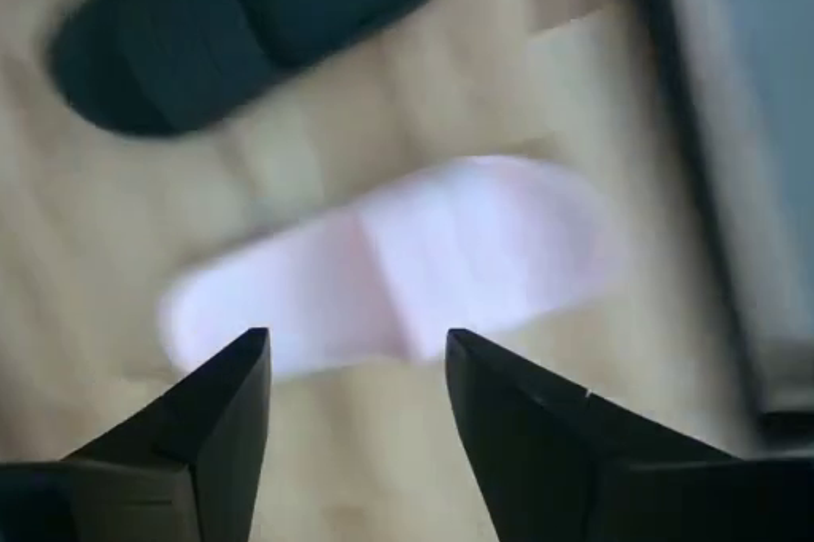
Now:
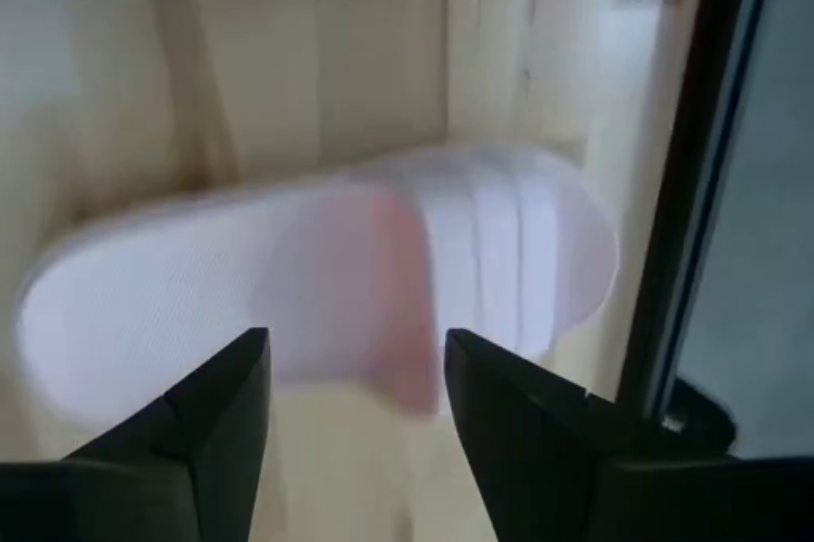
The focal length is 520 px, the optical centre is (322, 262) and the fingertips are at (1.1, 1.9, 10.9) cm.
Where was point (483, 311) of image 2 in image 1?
[437, 290]
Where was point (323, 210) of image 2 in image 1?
[324, 240]
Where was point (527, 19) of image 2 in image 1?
[457, 64]
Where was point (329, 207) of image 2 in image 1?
[326, 237]
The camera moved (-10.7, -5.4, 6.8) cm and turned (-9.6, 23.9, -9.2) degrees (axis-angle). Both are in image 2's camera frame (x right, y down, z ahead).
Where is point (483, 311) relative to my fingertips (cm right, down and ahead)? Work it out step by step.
Match in image 1: (437, 290)
Lens distortion: small
Without the rotation = (437, 290) rotated by (9.6, -23.9, 9.2) degrees = (218, 202)
Shift in x = 218 − 483 = -265 px
Pixels from centre = 218 − 322 = -104 px
Depth = (focal length × move right − pixels from centre × move ahead) / shift = (520 × (-10.7) − (-104) × 6.8) / (-265) = (-5564 − (-707.2)) / (-265) = -4856.8 / (-265) = 18.3 cm
Right of the camera = (x − centre x) × depth / focal length = (483 − 322) × 18.3 / 520 = 5.7 cm
Down from the camera = (y − centre y) × depth / focal length = (311 − 262) × 18.3 / 520 = 1.7 cm
Offset = (right, down, depth) − fingertips = (5.7, 1.7, 18.3) − (1.1, 1.9, 10.9) = (4.6, -0.2, 7.4) cm
Between the fingers? no
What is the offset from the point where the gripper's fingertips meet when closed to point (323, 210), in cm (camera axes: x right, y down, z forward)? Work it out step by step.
Match in image 1: (324, 240)
Lens distortion: small
Without the rotation = (324, 240) rotated by (9.6, -23.9, 9.2) degrees = (104, 126)
Shift in x = 104 − 323 = -219 px
Pixels from centre = 104 − 322 = -218 px
Depth = (focal length × move right − pixels from centre × move ahead) / shift = (520 × (-10.7) − (-218) × 6.8) / (-219) = (-5564 − (-1482.4)) / (-219) = -4081.6 / (-219) = 18.6 cm
Right of the camera = (x − centre x) × depth / focal length = (323 − 322) × 18.6 / 520 = 0.0 cm
Down from the camera = (y − centre y) × depth / focal length = (210 − 262) × 18.6 / 520 = -1.9 cm
Offset = (right, down, depth) − fingertips = (0.0, -1.9, 18.6) − (1.1, 1.9, 10.9) = (-1.1, -3.8, 7.7) cm
Between the fingers? no
